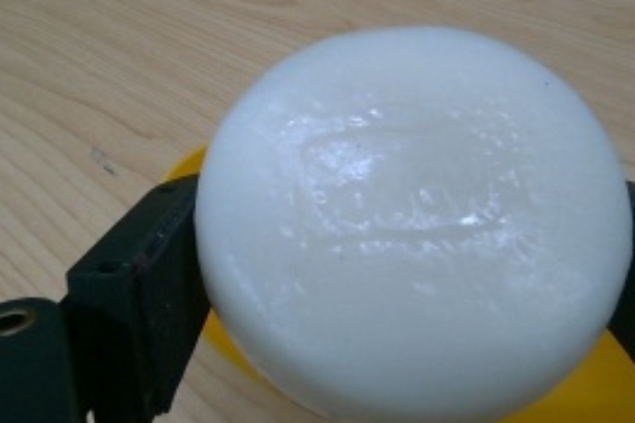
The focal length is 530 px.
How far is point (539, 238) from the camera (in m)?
0.071
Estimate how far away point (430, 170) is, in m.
0.074
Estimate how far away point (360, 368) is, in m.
0.066
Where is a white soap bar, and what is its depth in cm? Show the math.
Pixel: (414, 216)
Opposite edges: (225, 322), (601, 134)
Span in the image = sqrt((601 - 225)^2 + (322 - 134)^2) = 420 px
True span: about 6.1 cm
Depth = focal length * true span / span in the image = 530 * 6.1 / 420 = 7.7 cm
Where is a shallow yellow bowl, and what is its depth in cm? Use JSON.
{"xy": [602, 404], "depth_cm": 10.7}
